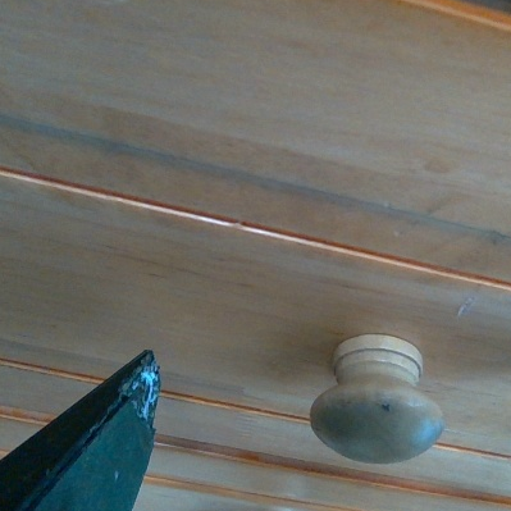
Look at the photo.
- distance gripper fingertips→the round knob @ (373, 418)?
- 1.2cm.
